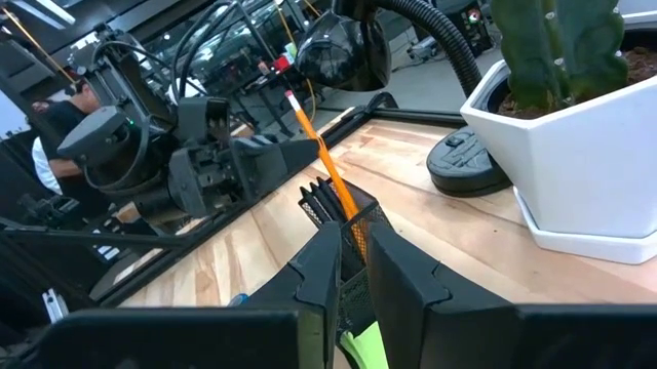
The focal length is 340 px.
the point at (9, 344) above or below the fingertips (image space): below
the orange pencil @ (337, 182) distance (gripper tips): 0.209 m
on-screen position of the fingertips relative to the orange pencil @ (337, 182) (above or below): below
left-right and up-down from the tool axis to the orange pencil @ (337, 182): 0.002 m to the left / 0.056 m down
